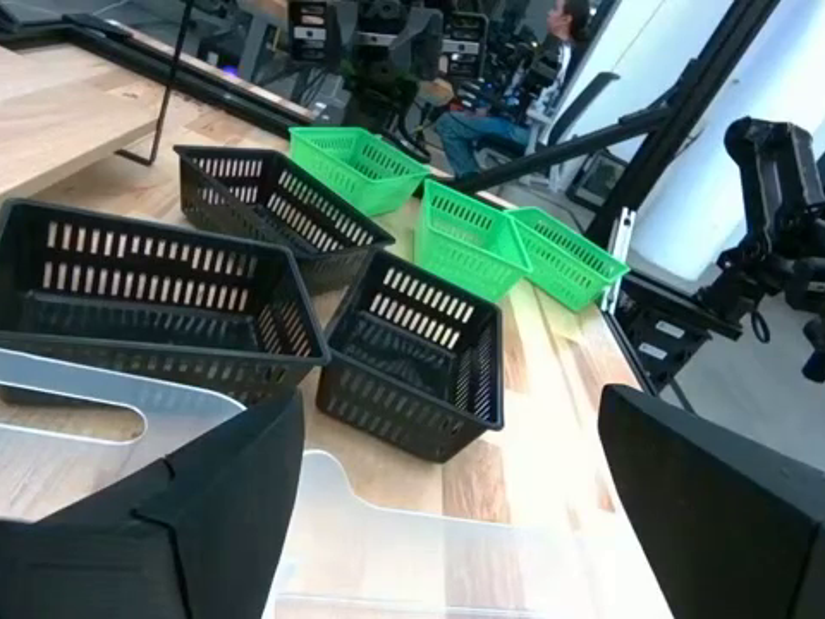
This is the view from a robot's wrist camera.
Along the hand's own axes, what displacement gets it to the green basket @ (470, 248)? 5.4 centimeters to the right, 6.6 centimeters down, 42.3 centimeters forward
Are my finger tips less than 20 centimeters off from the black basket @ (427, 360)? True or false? false
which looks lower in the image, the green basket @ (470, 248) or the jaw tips the jaw tips
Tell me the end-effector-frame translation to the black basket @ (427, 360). 0.9 centimeters to the right, 12.6 centimeters down, 30.1 centimeters forward
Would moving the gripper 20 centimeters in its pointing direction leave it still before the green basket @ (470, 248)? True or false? true
